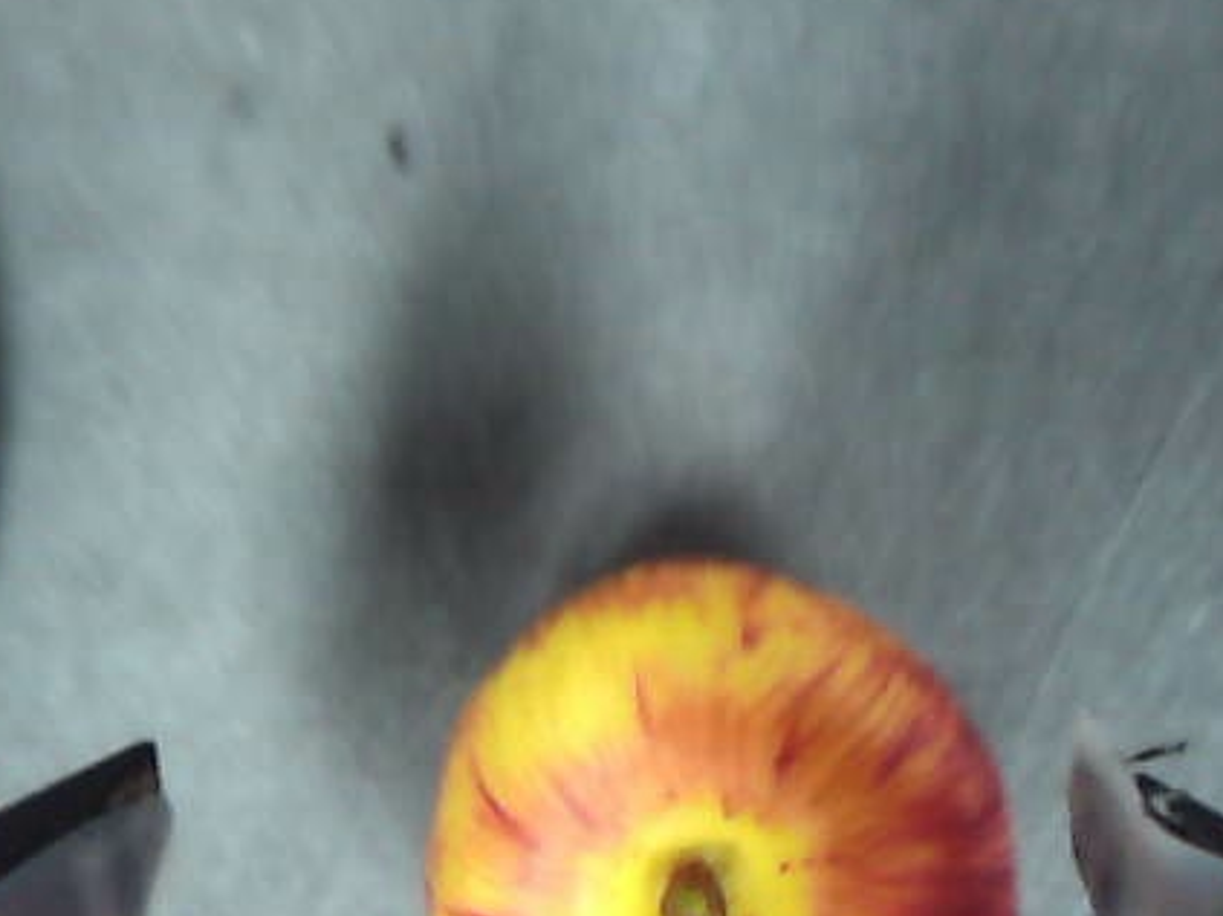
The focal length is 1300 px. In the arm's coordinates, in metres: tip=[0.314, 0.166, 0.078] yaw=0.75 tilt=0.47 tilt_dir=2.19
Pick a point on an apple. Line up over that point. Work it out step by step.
Apple: pixel (721, 850)
Going straight down, the gripper lands at: (629, 778)
Gap right in the picture ≈ 0.010 m
Gap up in the picture ≈ -0.008 m
Picture right, in the arm's axes = (cos(yaw), sin(yaw)) = (cos(0.75), sin(0.75)) = (0.732, 0.682)
Picture up, in the arm's axes = (-sin(yaw), cos(yaw)) = (-0.682, 0.732)
Move = gap right * picture right + gap up * picture up = 0.010 * (0.732, 0.682) + (-0.008) * (-0.682, 0.732) = (0.013, 0.001) m
Target = tip + move = (0.314, 0.166) + (0.013, 0.001) = (0.327, 0.167) m
Length of the move = sqrt(0.013^2 + 0.001^2) = 0.013 m
Already lined up (within 0.02 m)? 0.013 < 0.02, so yes
